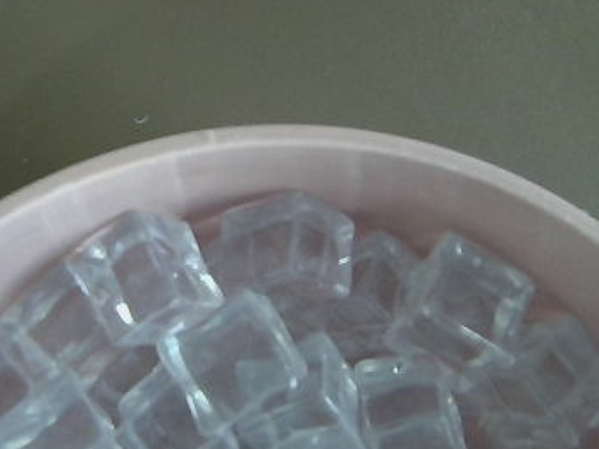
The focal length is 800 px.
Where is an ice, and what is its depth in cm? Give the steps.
Location: (305, 425)
Endpoints: (239, 424), (356, 386)
Size in pixels = sqrt((356 - 239)**2 + (424 - 386)**2) = 123 px
Real size ~ 2.8 cm
Depth = focal length * real size / size in pixels = 800 * 2.8 / 123 = 18.2 cm
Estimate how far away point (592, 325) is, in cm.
16.9
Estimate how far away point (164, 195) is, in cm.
16.8
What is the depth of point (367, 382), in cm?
18.1
